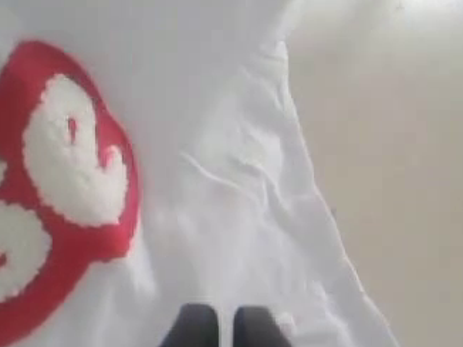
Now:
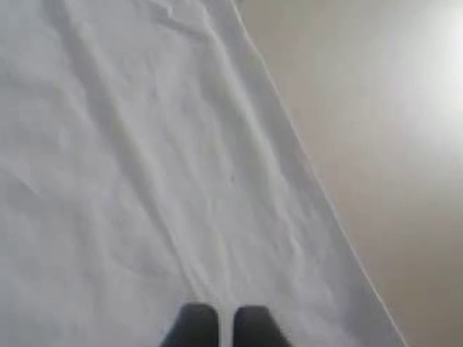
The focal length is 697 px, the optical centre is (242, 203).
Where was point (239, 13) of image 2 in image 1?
[337, 230]
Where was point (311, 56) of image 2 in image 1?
[404, 232]
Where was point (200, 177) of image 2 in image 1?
out of view
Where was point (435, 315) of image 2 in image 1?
out of view
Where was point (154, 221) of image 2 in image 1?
out of view
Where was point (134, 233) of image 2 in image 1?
out of view
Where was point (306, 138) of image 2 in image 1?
out of view
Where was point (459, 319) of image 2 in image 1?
out of view
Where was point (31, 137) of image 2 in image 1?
out of view
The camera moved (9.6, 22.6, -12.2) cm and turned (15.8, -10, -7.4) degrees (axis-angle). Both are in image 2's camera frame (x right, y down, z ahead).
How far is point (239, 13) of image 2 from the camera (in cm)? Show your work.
In image 1: (337, 230)
Lens distortion: small
Corrected for the turn = (337, 230) rotated by (-15.8, 10, 7.4) degrees = (457, 457)
Disparity in y = 457 − 13 = 444 px
Pixels from centre = 457 − 203 = 254 px
Depth = (focal length × move down − pixels from centre × move ahead) / disparity = (697 × 22.6 − 254 × (-12.2)) / 444 = (15752.2 − (-3098.8)) / 444 = 18851 / 444 = 42.5 cm
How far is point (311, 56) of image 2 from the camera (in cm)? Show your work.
In image 1: (404, 232)
Lens distortion: small
Corrected for the turn = (404, 232) rotated by (-15.8, 10, 7.4) degrees = (534, 472)
Disparity in y = 472 − 56 = 416 px
Pixels from centre = 472 − 203 = 269 px
Depth = (focal length × move down − pixels from centre × move ahead) / disparity = (697 × 22.6 − 269 × (-12.2)) / 416 = (15752.2 − (-3281.8)) / 416 = 19034 / 416 = 45.8 cm
